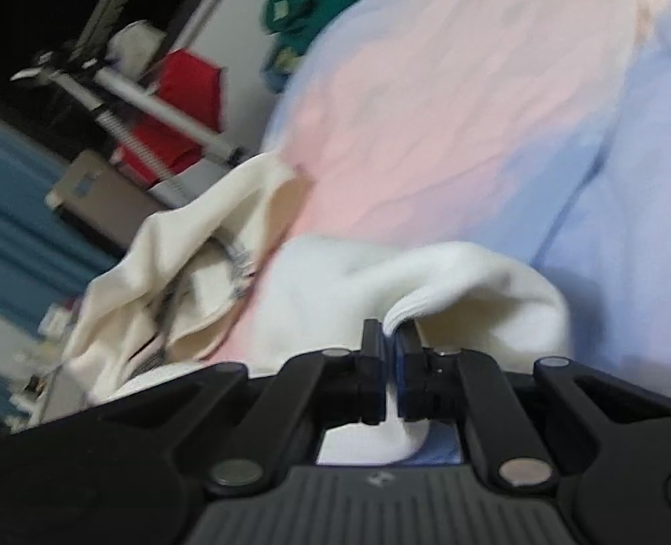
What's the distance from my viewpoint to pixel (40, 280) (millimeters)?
It's 1744mm away.
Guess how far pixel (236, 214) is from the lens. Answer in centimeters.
Its depth is about 44.6cm.
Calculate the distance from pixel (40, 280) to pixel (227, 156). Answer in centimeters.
Somewhere around 112.5cm.
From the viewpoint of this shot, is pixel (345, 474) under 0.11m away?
yes
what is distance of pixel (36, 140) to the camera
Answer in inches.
Pixel (36, 140) sits about 66.7in away.
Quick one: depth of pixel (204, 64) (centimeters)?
Approximately 131.4cm.
